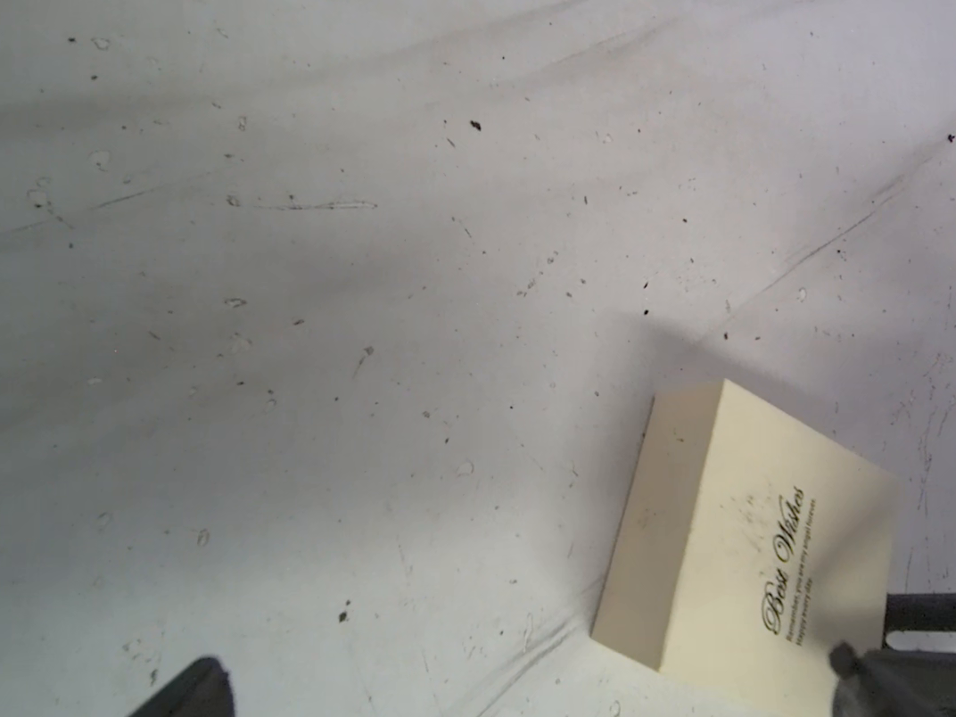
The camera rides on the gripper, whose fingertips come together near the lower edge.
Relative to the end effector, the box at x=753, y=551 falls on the right.
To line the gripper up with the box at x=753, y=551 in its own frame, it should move 6.1 cm to the right and 3.8 cm down.
